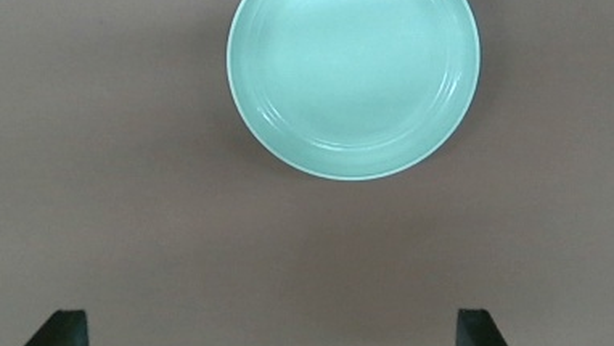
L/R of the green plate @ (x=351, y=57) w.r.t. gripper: Right.
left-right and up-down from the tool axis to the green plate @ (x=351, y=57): Right 40 millimeters; up 56 millimeters.
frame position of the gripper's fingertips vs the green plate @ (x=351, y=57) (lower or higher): Lower.
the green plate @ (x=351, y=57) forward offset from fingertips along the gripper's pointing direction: 351 millimeters.
